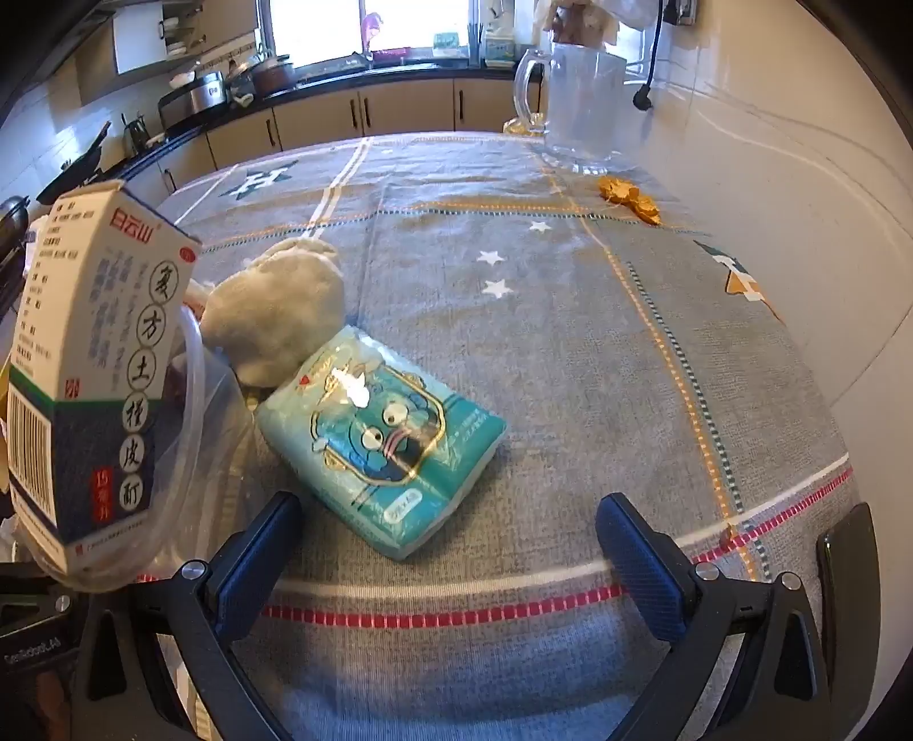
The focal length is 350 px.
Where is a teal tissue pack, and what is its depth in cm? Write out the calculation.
Location: (391, 448)
Opposite edges: (320, 498), (430, 376)
Size in pixels = √((430 − 320)² + (498 − 376)²) = 164 px
Real size ≈ 5.4 cm
Distance from the camera = focal length × real size / size in pixels = 350 × 5.4 / 164 = 11.5 cm
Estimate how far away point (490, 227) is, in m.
0.216
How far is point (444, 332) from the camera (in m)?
0.159
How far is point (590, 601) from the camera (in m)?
0.092
